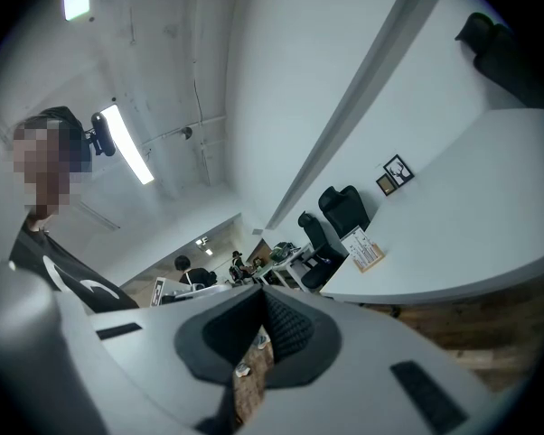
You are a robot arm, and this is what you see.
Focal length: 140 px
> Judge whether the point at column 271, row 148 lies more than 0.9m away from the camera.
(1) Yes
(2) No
(1)
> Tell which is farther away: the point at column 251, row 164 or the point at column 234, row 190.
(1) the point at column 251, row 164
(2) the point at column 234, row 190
(2)
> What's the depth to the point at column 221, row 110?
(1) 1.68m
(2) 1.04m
(1)
